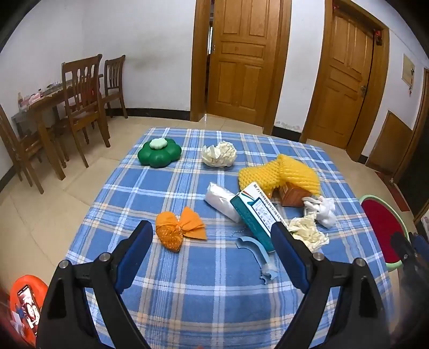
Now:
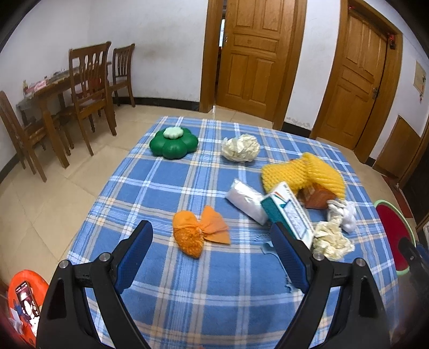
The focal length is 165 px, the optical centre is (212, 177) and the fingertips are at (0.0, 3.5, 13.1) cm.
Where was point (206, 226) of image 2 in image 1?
[185, 224]
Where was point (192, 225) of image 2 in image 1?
[172, 223]
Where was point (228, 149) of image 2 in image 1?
[207, 155]
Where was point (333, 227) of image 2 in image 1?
[306, 222]
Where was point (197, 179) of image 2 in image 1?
[179, 184]
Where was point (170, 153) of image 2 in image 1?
[156, 163]
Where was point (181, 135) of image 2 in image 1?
[165, 146]
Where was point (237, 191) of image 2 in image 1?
[213, 193]
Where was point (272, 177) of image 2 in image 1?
[247, 179]
